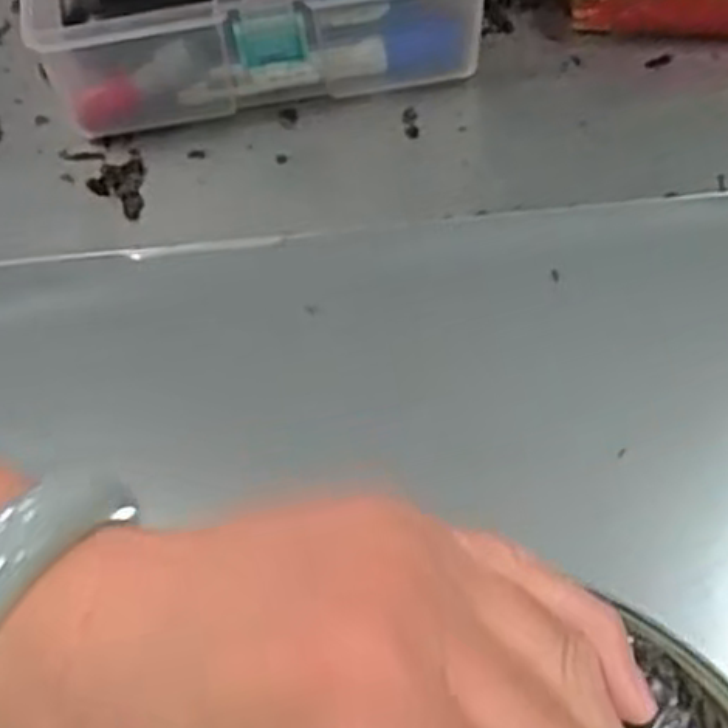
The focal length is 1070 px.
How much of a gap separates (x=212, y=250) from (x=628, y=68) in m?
0.20

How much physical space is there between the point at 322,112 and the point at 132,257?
0.337 ft

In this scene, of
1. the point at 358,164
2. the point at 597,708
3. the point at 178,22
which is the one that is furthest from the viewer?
the point at 358,164

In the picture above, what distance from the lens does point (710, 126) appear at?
1.416 ft

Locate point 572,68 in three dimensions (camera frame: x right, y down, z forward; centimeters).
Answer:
(9.1, -13.0, 45.3)

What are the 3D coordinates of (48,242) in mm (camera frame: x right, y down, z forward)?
(-123, -49, 430)

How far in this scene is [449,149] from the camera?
439 millimetres

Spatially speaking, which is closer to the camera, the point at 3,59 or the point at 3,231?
the point at 3,231

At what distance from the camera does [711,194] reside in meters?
0.41

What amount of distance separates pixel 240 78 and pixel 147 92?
0.04m

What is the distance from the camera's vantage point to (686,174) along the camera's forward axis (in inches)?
16.47

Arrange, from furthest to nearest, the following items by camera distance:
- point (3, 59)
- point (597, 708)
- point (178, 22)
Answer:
point (3, 59) > point (178, 22) > point (597, 708)

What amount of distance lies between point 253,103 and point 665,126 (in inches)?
6.92

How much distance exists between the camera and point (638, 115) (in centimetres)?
43.9

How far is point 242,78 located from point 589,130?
14.8 cm

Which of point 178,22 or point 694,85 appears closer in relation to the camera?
point 178,22

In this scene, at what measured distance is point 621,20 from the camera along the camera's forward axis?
455 millimetres

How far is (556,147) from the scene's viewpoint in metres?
0.43

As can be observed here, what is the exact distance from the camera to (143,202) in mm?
441

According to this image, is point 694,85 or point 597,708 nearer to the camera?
point 597,708

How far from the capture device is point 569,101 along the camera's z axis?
1.461 feet

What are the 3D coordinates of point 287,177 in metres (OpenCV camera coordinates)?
(-0.032, -0.078, 0.443)

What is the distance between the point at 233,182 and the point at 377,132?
0.06 meters
